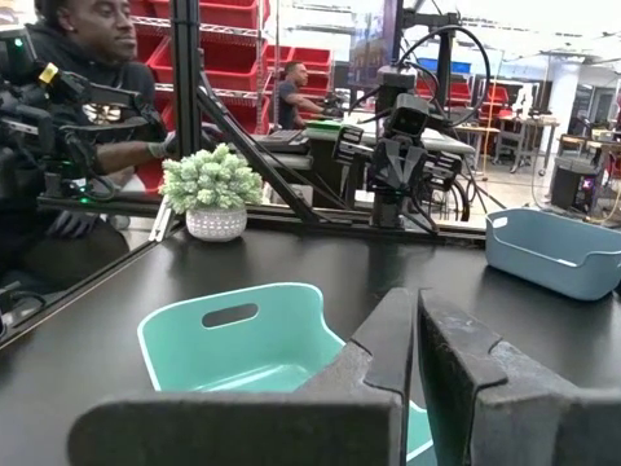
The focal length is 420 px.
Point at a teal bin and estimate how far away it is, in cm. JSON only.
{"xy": [259, 354], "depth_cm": 37.5}
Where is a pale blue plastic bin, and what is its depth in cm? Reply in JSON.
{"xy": [567, 271], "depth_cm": 58.2}
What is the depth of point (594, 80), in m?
4.43
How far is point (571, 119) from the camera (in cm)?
456.0
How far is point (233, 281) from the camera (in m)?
0.56
